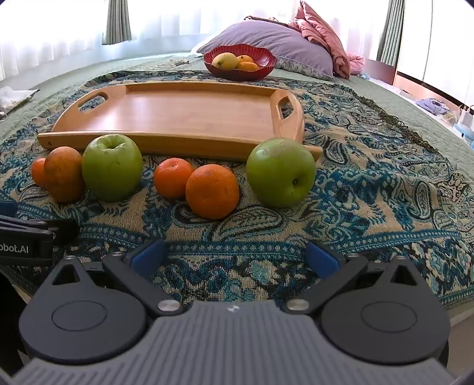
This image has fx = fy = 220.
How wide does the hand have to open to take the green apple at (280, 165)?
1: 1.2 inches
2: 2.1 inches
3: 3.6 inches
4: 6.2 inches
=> 2: 2.1 inches
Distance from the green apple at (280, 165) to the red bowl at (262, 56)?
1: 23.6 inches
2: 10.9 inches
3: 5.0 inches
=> 1: 23.6 inches
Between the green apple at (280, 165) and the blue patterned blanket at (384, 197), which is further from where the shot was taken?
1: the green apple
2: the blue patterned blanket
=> 2: the blue patterned blanket
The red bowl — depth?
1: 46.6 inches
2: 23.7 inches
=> 2: 23.7 inches
